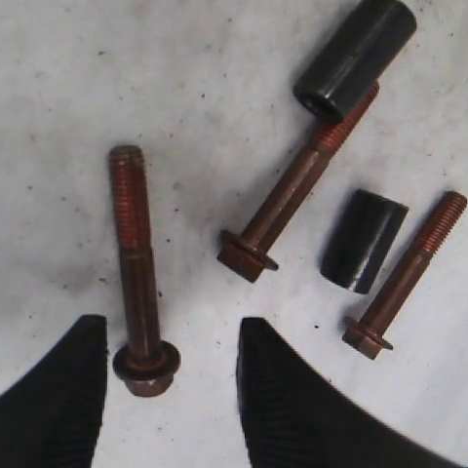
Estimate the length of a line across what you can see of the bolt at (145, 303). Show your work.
Actual size ~ 7.0 cm
Edges: (142, 152), (148, 396)
Size in pixels = sqrt((148 - 142)**2 + (396 - 152)**2) = 244 px
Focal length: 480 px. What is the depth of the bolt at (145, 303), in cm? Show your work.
Depth = focal length * actual size / size in pixels = 480 * 7.0 / 244 = 13.8 cm
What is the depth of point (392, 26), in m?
0.132
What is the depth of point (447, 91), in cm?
17.2
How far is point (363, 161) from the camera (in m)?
0.167
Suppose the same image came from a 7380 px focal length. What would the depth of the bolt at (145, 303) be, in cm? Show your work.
Depth = focal length * actual size / size in pixels = 7380 * 7.0 / 244 = 211.7 cm
